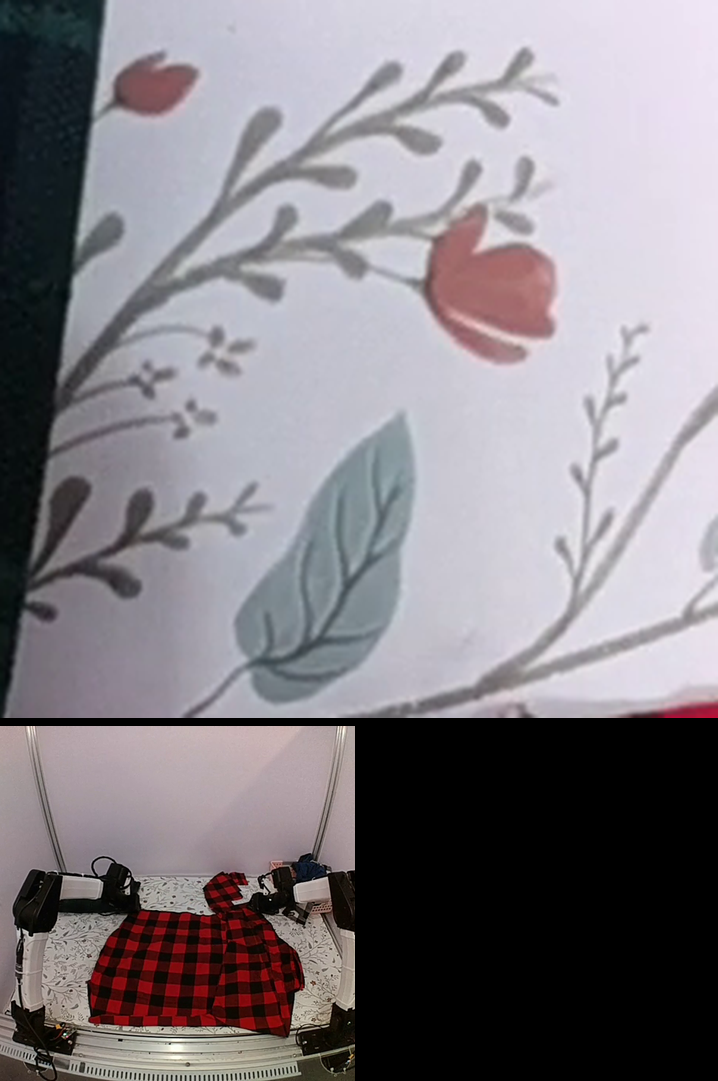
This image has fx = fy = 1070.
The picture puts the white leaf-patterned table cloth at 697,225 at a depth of 12.6 centimeters.
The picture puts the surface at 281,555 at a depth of 10.7 centimeters.
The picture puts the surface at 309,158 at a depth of 11.4 centimeters.
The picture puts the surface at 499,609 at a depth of 11.3 centimeters.
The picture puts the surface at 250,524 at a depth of 10.7 centimeters.
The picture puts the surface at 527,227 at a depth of 11.9 centimeters.
